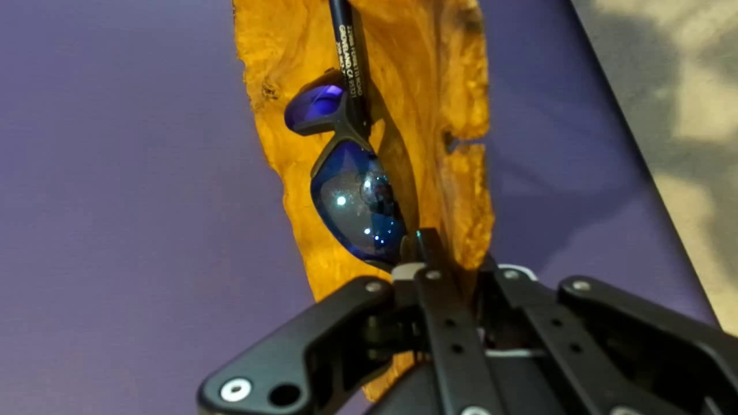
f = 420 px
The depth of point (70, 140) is 40.4 cm.
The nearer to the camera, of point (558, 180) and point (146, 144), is point (146, 144).
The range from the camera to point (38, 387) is 35.2 cm.
